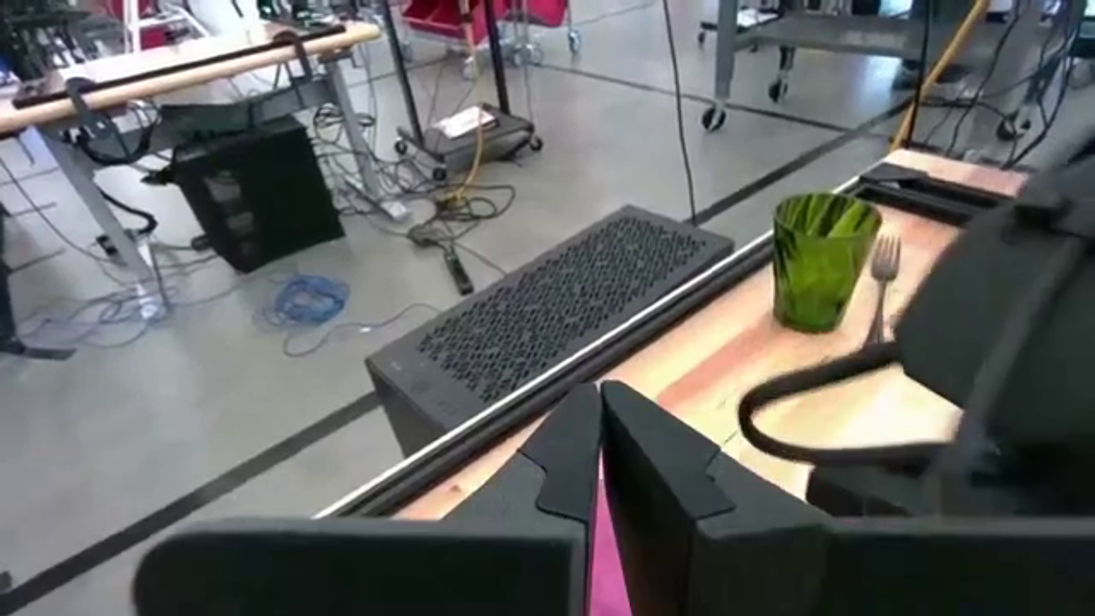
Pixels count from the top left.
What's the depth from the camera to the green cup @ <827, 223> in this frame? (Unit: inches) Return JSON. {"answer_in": 21.1}
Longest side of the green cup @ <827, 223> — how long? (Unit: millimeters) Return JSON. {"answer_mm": 132}
